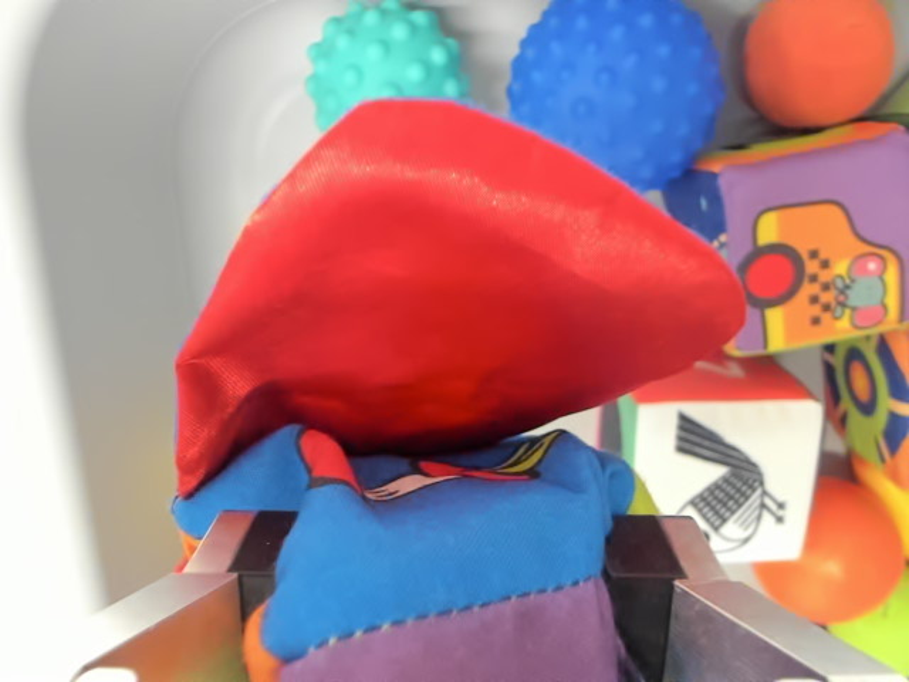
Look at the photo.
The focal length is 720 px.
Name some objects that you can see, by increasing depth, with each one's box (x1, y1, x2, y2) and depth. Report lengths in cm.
blue spiky ball: [508, 0, 724, 190], 26.1 cm
colorful patterned cube: [665, 122, 909, 355], 27.5 cm
teal spiky ball: [307, 0, 469, 129], 27.8 cm
orange ball: [744, 0, 895, 128], 28.9 cm
colorful patterned cube: [619, 357, 824, 563], 30.5 cm
white plastic bin: [0, 0, 545, 642], 30.8 cm
colorful patterned cube: [824, 331, 909, 556], 32.7 cm
orange ball: [754, 477, 905, 625], 33.7 cm

